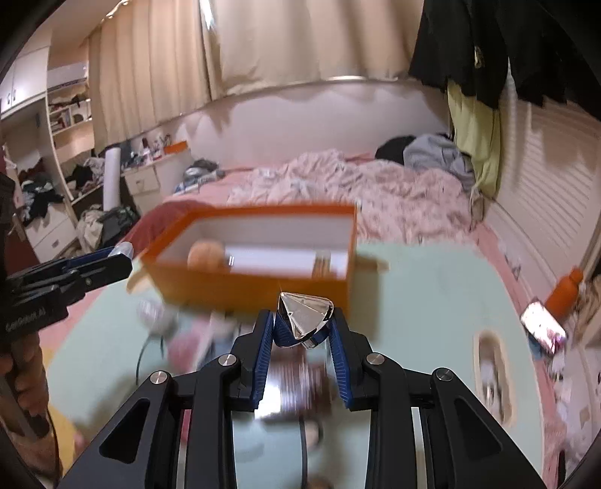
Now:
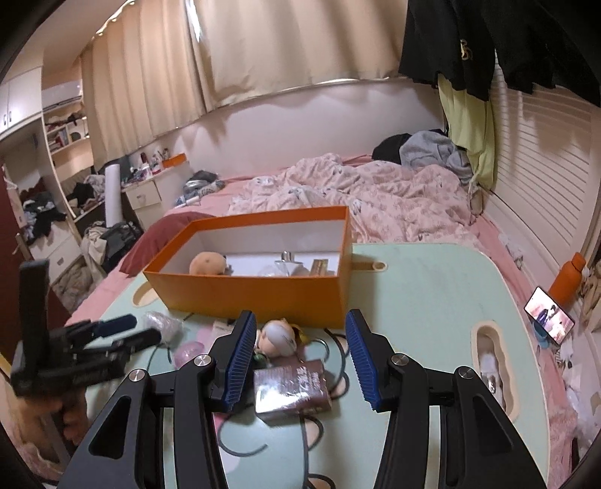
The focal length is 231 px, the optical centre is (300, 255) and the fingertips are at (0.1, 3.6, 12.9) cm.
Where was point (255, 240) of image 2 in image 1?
[255, 232]
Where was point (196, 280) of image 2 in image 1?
[194, 269]
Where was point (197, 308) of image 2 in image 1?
[193, 298]
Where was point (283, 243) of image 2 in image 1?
[283, 237]
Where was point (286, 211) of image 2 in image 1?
[286, 204]
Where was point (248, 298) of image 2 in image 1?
[247, 290]
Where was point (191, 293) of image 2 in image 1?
[188, 283]
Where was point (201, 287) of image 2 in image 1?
[199, 277]
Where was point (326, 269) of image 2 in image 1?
[329, 267]
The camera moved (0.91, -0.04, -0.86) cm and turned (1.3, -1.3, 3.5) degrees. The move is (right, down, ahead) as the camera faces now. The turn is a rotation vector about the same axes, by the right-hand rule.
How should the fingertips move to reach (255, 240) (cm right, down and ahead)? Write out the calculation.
In image 1: (255, 232)
Lens distortion: small
Corrected for the turn = (255, 232) rotated by (-1.3, 1.3, -3.5) degrees = (259, 240)
Shift in x = 259 - 255 = 4 px, too small to triangulate
Depth ≈ 32.4 cm
Right of the camera = (x - centre x) · depth / focal length = (255 - 300) · 32.4 / 231 = -6.3 cm
Down from the camera = (y - centre y) · depth / focal length = (240 - 255) · 32.4 / 231 = -2.1 cm
Offset = (right, down, depth) - fingertips = (-6.3, -2.1, 32.4) - (0.1, 3.6, 12.9) = (-6.4, -5.7, 19.5) cm
Between the fingers? no
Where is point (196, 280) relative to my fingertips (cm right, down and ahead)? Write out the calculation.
In image 1: (194, 269)
Lens distortion: small
Corrected for the turn = (194, 269) rotated by (-1.3, 1.3, -3.5) degrees = (201, 280)
Shift in x = 201 - 196 = 5 px, too small to triangulate
Depth ≈ 20.9 cm
Right of the camera ≈ -10.2 cm
Down from the camera ≈ 2.4 cm
Offset = (right, down, depth) - fingertips = (-10.2, 2.4, 20.9) - (0.1, 3.6, 12.9) = (-10.3, -1.2, 8.0) cm
Between the fingers? no
